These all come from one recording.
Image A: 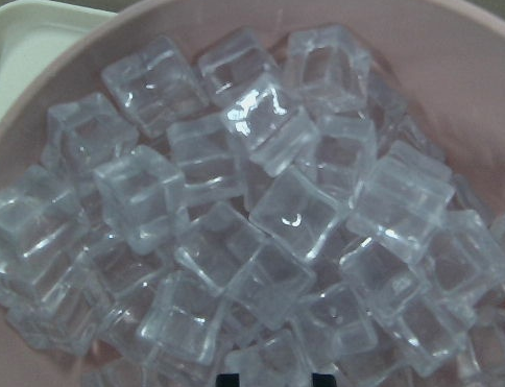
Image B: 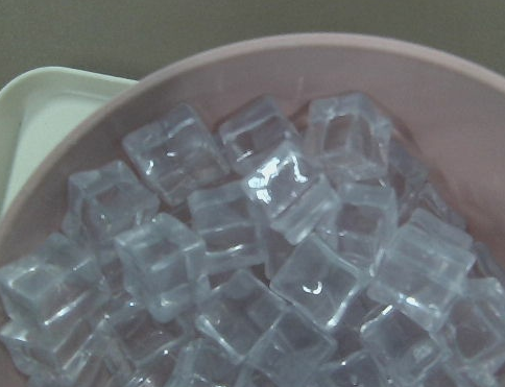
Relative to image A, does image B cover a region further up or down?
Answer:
up
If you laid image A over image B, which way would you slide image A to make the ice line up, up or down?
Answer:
down
